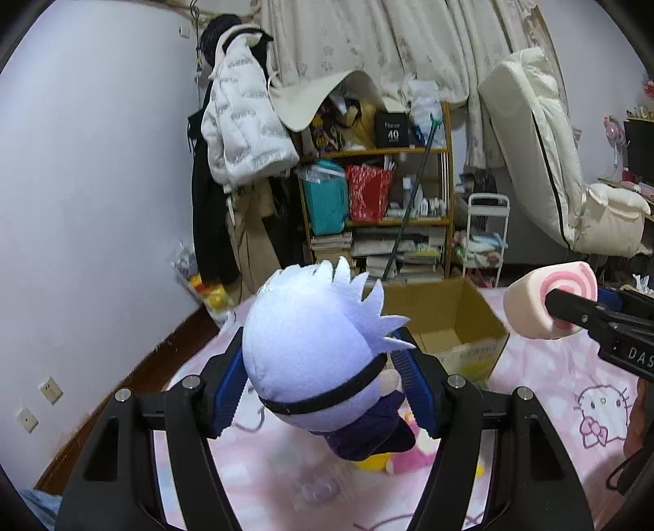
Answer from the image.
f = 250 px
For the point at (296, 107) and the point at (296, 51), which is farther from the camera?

My answer is the point at (296, 51).

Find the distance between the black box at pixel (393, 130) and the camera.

Estimated at 93.8 centimetres.

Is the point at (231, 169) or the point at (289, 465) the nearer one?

It looks like the point at (289, 465) is nearer.

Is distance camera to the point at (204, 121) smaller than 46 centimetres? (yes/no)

no

